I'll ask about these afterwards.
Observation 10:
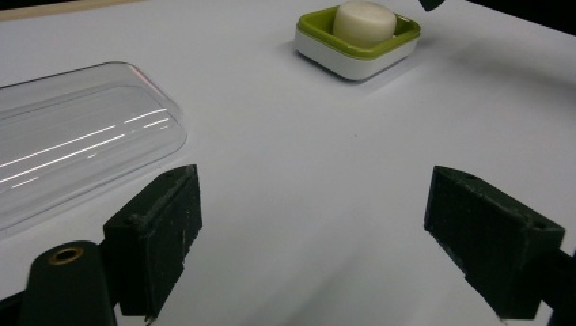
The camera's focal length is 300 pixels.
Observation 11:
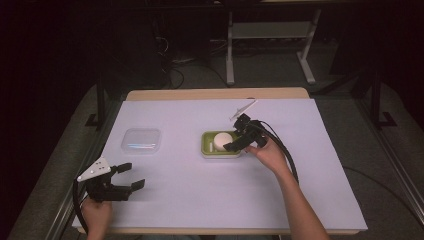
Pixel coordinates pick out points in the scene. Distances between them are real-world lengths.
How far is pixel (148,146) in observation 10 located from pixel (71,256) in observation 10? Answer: They're about 152 mm apart.
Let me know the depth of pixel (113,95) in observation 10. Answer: Around 234 mm.
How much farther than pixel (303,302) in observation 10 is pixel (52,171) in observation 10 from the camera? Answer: 31 mm more distance.
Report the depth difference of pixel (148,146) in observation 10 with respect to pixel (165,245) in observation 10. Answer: by 132 mm
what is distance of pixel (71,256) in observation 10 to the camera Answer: Roughly 64 mm.
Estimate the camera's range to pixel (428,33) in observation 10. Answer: Roughly 419 mm from the viewpoint.
